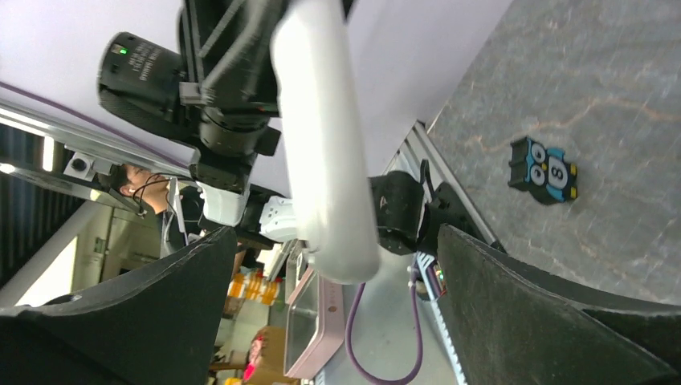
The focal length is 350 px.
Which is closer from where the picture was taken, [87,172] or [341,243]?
[341,243]

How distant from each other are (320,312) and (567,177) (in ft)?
1.637

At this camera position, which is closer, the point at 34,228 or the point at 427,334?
the point at 427,334

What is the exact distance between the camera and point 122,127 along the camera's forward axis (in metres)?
0.676

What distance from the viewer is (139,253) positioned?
181.54 inches

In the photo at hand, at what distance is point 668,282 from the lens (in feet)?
0.797

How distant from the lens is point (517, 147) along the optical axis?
1.067ft

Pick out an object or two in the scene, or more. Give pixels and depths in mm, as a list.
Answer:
- small owl tile [544,169]: 318 mm

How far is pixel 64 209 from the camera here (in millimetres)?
4002

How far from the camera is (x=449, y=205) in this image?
19.32 inches

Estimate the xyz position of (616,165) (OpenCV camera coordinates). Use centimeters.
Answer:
(24.5, -2.4, 30.4)

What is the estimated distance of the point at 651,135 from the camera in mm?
285

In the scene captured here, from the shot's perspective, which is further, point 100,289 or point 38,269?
point 38,269

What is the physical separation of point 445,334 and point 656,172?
0.269 meters

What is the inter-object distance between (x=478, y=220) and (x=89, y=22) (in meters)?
0.666

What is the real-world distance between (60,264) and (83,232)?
47.4cm

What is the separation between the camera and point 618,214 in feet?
0.946

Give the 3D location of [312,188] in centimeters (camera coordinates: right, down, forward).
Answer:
(-0.8, -0.1, 11.2)
